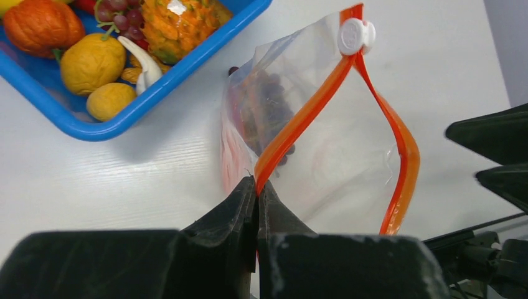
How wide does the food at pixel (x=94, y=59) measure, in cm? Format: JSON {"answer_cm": 8.3}
